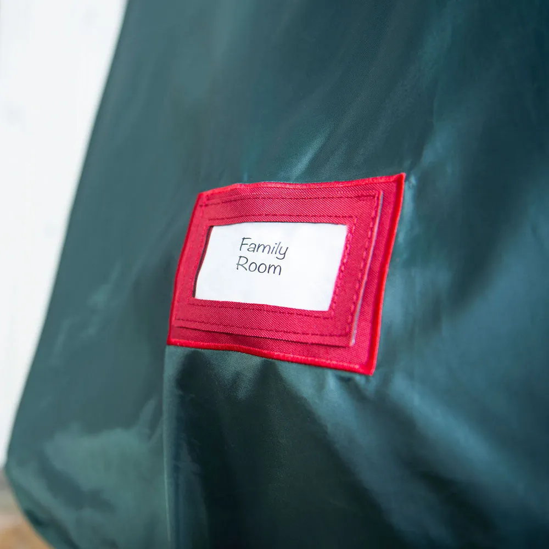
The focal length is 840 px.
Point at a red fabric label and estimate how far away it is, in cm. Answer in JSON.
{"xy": [288, 324], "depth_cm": 44.4}
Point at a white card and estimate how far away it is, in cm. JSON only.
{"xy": [273, 264], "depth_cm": 45.5}
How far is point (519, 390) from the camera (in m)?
0.392
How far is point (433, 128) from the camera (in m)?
0.429
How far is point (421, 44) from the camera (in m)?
0.443
